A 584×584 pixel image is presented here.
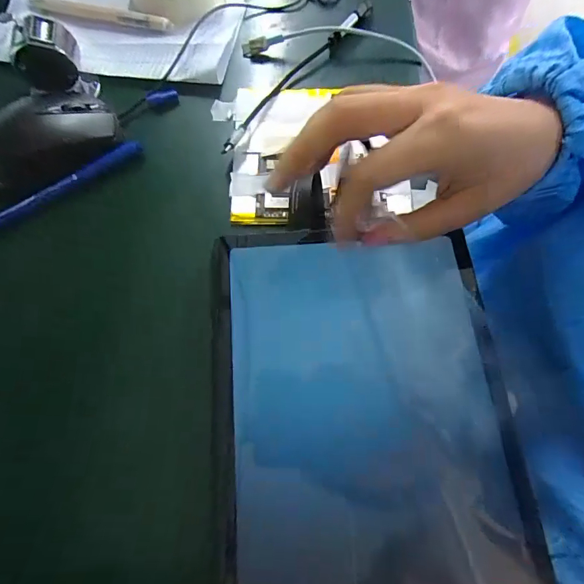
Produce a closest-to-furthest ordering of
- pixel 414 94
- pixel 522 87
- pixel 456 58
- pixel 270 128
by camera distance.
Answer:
pixel 414 94 < pixel 522 87 < pixel 270 128 < pixel 456 58

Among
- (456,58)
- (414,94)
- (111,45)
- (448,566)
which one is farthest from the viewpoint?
(456,58)

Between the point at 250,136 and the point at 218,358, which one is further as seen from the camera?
the point at 250,136

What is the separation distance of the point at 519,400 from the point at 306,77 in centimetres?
29.9

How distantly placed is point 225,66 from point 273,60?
48 millimetres

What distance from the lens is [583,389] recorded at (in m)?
0.217

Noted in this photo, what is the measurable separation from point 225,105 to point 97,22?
6.02 inches

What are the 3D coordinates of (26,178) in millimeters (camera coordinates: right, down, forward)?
(-196, -83, 287)

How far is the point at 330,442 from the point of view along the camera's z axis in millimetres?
391

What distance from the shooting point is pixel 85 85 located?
33.4 centimetres

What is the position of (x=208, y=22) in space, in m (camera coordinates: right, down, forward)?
(-0.072, -0.232, 0.342)

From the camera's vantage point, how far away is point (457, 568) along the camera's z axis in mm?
251

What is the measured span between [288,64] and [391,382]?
1.036ft

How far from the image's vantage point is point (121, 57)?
1.105 feet

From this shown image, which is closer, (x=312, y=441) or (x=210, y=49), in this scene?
(x=210, y=49)

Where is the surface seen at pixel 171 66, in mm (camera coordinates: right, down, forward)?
(-99, -185, 326)

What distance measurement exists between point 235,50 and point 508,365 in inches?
12.99

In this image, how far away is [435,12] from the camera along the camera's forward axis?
67.0 centimetres

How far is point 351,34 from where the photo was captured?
0.333m

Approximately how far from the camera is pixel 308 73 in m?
0.338

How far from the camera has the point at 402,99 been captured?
0.555ft

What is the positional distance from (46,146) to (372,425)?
0.365m

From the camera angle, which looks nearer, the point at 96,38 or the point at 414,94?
the point at 414,94
